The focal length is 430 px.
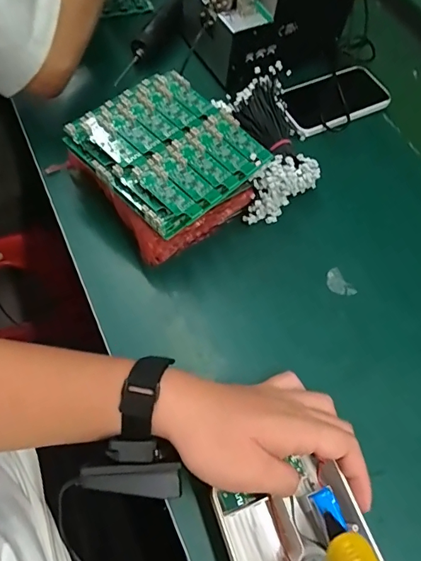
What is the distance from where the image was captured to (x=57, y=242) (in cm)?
79.1

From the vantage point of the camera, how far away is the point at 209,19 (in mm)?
518

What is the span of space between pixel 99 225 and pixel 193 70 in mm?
278

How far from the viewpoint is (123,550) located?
41.8 cm

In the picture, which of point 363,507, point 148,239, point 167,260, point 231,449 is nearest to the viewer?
point 231,449

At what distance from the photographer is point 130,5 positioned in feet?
1.999

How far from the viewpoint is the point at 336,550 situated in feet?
0.871

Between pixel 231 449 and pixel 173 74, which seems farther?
pixel 173 74

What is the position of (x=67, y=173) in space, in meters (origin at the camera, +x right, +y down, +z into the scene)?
(-0.158, -0.119, 0.472)

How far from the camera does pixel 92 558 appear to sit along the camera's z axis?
1.354ft

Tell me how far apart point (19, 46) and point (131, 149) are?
15.3 centimetres

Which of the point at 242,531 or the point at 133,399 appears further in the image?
the point at 242,531

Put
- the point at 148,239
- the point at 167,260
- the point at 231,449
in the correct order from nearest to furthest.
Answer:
the point at 231,449 < the point at 148,239 < the point at 167,260

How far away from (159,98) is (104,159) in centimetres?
8.7

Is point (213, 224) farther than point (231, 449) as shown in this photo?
Yes

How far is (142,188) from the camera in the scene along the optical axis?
38.4 centimetres

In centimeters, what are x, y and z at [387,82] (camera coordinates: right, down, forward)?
(24.9, -27.9, 60.0)

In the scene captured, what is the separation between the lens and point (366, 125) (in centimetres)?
54.6

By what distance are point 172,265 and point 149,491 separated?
22.0 cm

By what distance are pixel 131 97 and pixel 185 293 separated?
20.1 cm

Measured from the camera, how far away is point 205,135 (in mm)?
411

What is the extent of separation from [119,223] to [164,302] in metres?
0.102

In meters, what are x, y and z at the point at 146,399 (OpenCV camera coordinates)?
(-0.045, 0.083, 0.297)
